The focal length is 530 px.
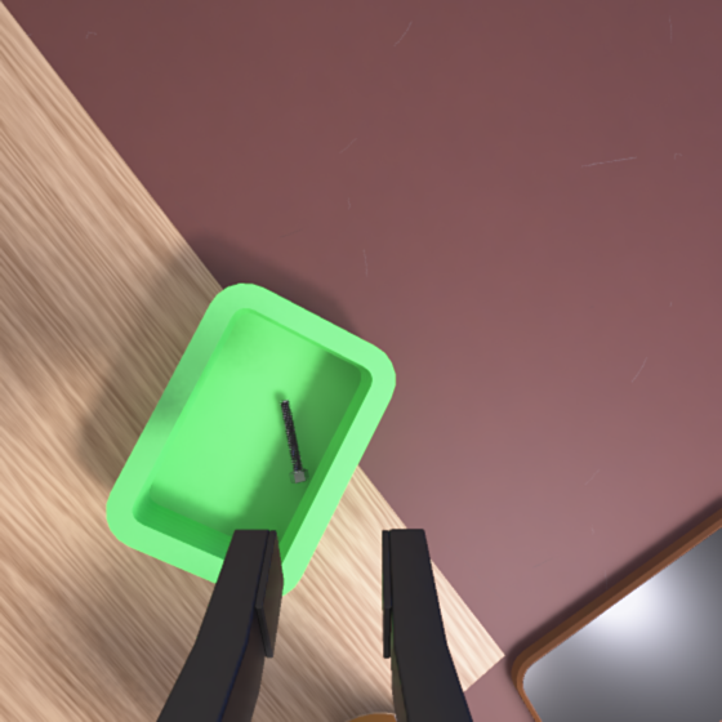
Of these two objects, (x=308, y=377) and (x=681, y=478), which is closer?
(x=308, y=377)

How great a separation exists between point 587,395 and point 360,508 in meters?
0.106

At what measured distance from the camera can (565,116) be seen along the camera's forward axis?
0.730 feet

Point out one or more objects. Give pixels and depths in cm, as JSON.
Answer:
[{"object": "tray", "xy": [248, 435], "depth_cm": 19.9}, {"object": "bolt", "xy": [293, 445], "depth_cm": 19.7}, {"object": "phone", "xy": [637, 645], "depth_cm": 22.1}]

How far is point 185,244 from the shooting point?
0.198 m

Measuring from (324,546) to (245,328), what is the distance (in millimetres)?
89

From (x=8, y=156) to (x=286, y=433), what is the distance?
0.139 metres

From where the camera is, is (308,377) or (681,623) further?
(681,623)

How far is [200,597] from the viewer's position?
200 mm

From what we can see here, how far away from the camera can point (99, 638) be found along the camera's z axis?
194mm

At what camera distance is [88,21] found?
0.631 ft

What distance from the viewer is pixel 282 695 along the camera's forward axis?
0.205 metres

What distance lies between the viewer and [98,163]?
193 millimetres

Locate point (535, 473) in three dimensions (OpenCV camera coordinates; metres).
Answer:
(0.073, 0.047, 0.222)

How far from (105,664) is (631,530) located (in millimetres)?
216

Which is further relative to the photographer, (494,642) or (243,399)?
(494,642)

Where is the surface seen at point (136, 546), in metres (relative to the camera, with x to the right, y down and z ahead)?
(-0.072, 0.059, 0.171)

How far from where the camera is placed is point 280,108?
0.204 m
